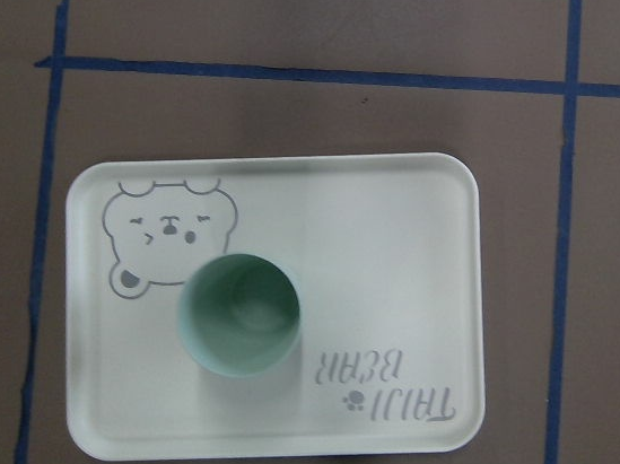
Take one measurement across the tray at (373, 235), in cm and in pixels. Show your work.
True size ~ 31.1 cm
Edges: (67, 313), (480, 301)
Size in the image = sqrt((480 - 67)**2 + (313 - 301)**2) = 413 px
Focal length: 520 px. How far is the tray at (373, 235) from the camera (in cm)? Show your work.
Distance = focal length * true size / size in the image = 520 * 31.1 / 413 = 39.2 cm
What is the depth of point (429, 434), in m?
0.392
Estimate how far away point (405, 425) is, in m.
0.393
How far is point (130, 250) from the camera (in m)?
0.398
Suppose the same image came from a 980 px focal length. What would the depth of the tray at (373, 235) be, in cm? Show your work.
Distance = focal length * true size / size in the image = 980 * 31.1 / 413 = 73.8 cm
